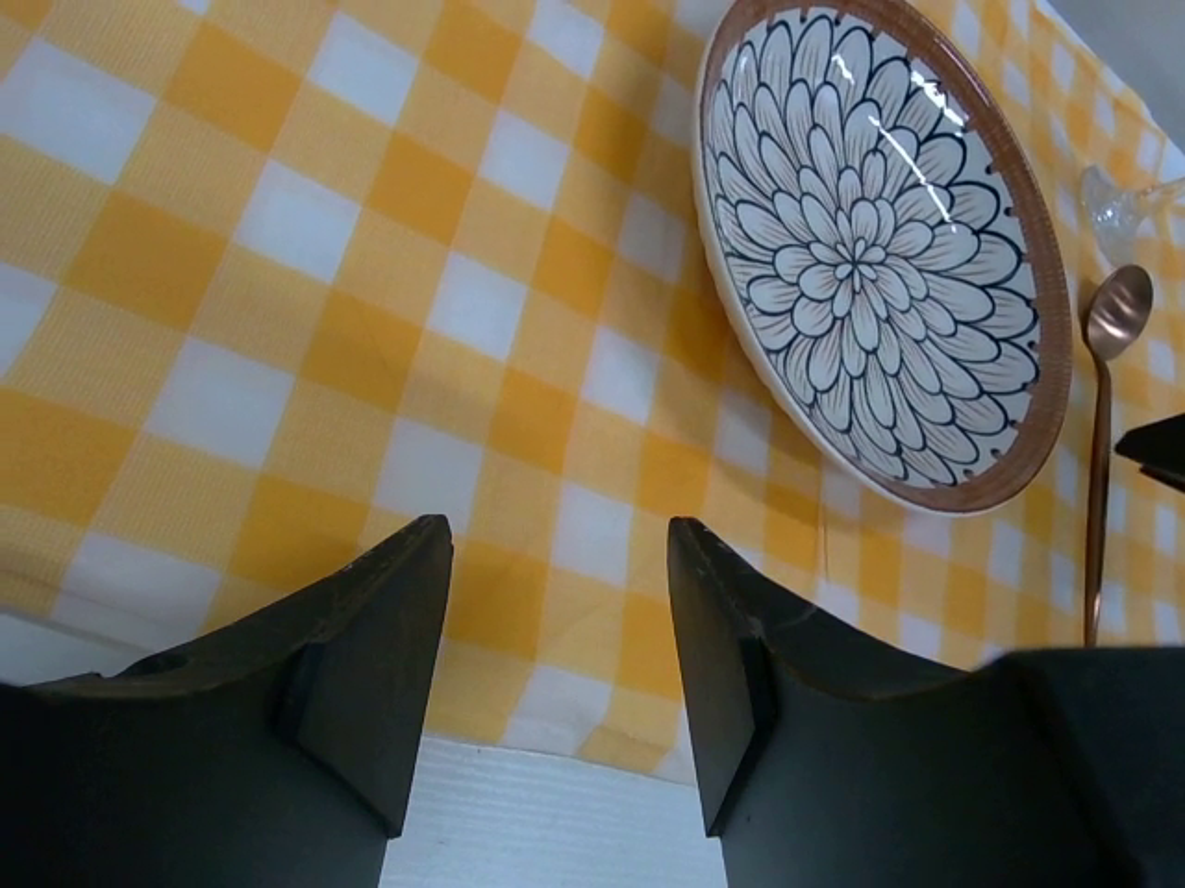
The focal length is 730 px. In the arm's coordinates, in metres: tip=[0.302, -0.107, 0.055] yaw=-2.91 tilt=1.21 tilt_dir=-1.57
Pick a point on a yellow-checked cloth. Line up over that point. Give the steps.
Yellow-checked cloth: pixel (352, 269)
Where the gripper would land: (487, 555)
Offset right in the picture ≈ -0.039 m
Offset up in the picture ≈ 0.072 m
Picture right, in the arm's axes = (cos(yaw), sin(yaw)) = (cos(-2.91), sin(-2.91)) = (-0.973, -0.230)
Picture up, in the arm's axes = (-sin(yaw), cos(yaw)) = (0.230, -0.973)
Move = offset right × picture right + offset up × picture up = -0.039 × (-0.973, -0.230) + 0.072 × (0.230, -0.973) = (0.055, -0.061) m
Target = tip + move = (0.302, -0.107) + (0.055, -0.061) = (0.357, -0.168) m
Length of the move = √(0.055² + (-0.061)²) = 0.082 m
Lined up already (within 0.02 m)? 0.082 ≥ 0.02, so no
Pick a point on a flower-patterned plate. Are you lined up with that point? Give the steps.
Flower-patterned plate: pixel (878, 232)
Where the gripper would land: (487, 555)
Offset right in the picture ≈ 0.165 m
Offset up in the picture ≈ 0.141 m
Picture right, in the arm's axes = (cos(yaw), sin(yaw)) = (cos(-2.91), sin(-2.91)) = (-0.973, -0.230)
Picture up, in the arm's axes = (-sin(yaw), cos(yaw)) = (0.230, -0.973)
Move = offset right × picture right + offset up × picture up = 0.165 × (-0.973, -0.230) + 0.141 × (0.230, -0.973) = (-0.128, -0.175) m
Target = tip + move = (0.302, -0.107) + (-0.128, -0.175) = (0.174, -0.282) m
Length of the move = √((-0.128)² + (-0.175)²) = 0.217 m
Lined up (within 0.02 m)? 0.217 ≥ 0.02, so no
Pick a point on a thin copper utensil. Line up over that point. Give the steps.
Thin copper utensil: pixel (1117, 313)
Where the gripper would land: (487, 555)
Offset right in the picture ≈ 0.357 m
Offset up in the picture ≈ 0.148 m
Picture right, in the arm's axes = (cos(yaw), sin(yaw)) = (cos(-2.91), sin(-2.91)) = (-0.973, -0.230)
Picture up, in the arm's axes = (-sin(yaw), cos(yaw)) = (0.230, -0.973)
Move = offset right × picture right + offset up × picture up = 0.357 × (-0.973, -0.230) + 0.148 × (0.230, -0.973) = (-0.313, -0.226) m
Target = tip + move = (0.302, -0.107) + (-0.313, -0.226) = (-0.011, -0.333) m
Length of the move = √((-0.313)² + (-0.226)²) = 0.386 m
Lined up already (within 0.02 m)? 0.386 ≥ 0.02, so no
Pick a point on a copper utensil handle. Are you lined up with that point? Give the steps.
Copper utensil handle: pixel (1100, 443)
Where the gripper would land: (487, 555)
Offset right in the picture ≈ 0.337 m
Offset up in the picture ≈ 0.076 m
Picture right, in the arm's axes = (cos(yaw), sin(yaw)) = (cos(-2.91), sin(-2.91)) = (-0.973, -0.230)
Picture up, in the arm's axes = (-sin(yaw), cos(yaw)) = (0.230, -0.973)
Move = offset right × picture right + offset up × picture up = 0.337 × (-0.973, -0.230) + 0.076 × (0.230, -0.973) = (-0.310, -0.151) m
Target = tip + move = (0.302, -0.107) + (-0.310, -0.151) = (-0.008, -0.258) m
Length of the move = √((-0.310)² + (-0.151)²) = 0.345 m
Lined up (within 0.02 m)? 0.345 ≥ 0.02, so no
